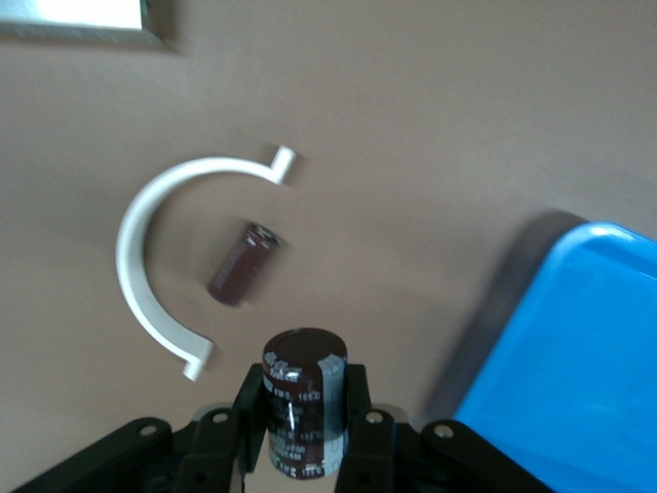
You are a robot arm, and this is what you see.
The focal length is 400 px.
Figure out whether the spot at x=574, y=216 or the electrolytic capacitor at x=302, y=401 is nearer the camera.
the electrolytic capacitor at x=302, y=401
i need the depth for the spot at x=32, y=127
around 28.9 centimeters
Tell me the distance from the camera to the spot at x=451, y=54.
around 28.3 centimeters
